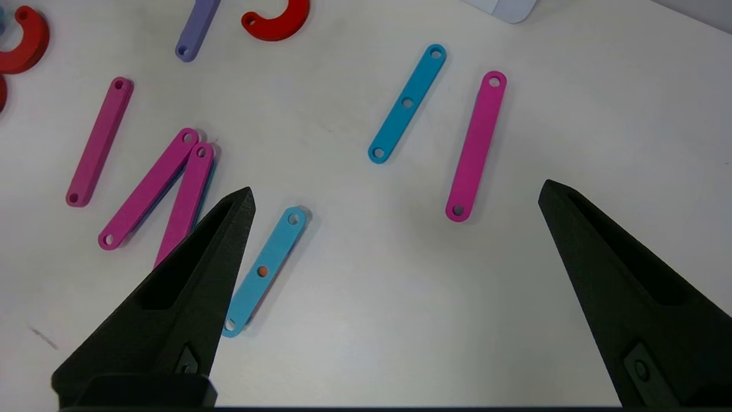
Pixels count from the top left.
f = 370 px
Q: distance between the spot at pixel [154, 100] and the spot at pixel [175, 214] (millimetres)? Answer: ~117 millimetres
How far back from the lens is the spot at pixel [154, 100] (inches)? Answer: ~13.9 inches
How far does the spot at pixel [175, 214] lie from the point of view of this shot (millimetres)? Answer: ~323 millimetres
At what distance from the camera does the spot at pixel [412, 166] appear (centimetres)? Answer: ~32.0 centimetres
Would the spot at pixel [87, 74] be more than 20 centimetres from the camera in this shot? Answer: yes
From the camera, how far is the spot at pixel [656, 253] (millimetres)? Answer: ~293 millimetres
